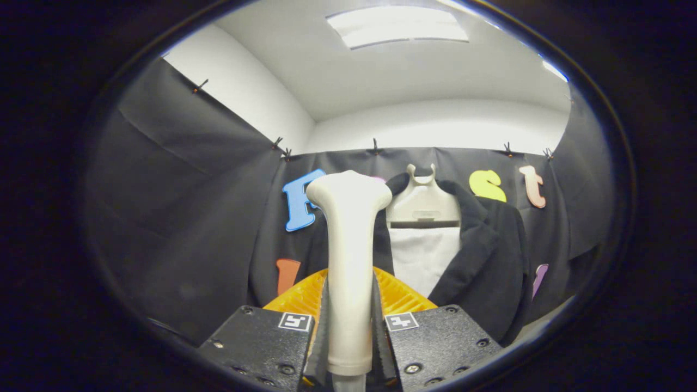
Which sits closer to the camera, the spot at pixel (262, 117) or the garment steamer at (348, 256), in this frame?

The garment steamer at (348, 256), it seems.

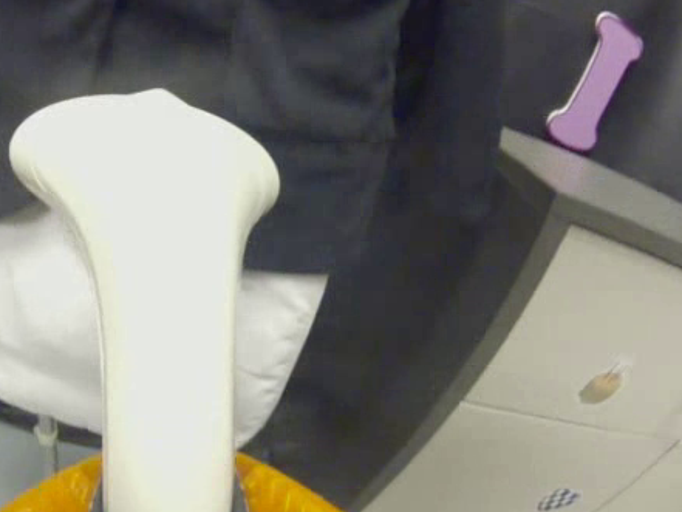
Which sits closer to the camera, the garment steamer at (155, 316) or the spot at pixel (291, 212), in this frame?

The garment steamer at (155, 316), it seems.

